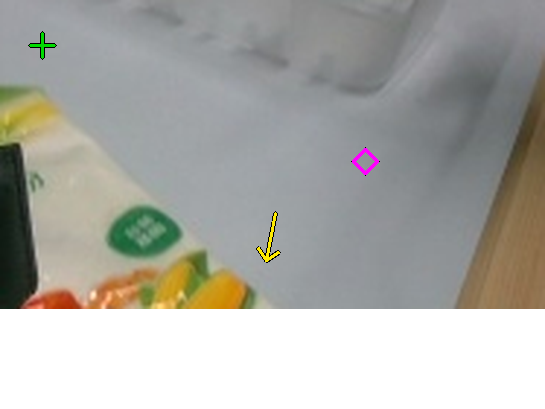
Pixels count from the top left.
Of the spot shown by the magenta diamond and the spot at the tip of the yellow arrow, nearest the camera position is the spot at the tip of the yellow arrow.
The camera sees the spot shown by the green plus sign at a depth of three hundred fifty-eight millimetres.
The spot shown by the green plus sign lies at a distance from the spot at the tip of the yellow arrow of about one hundred ninety-five millimetres.
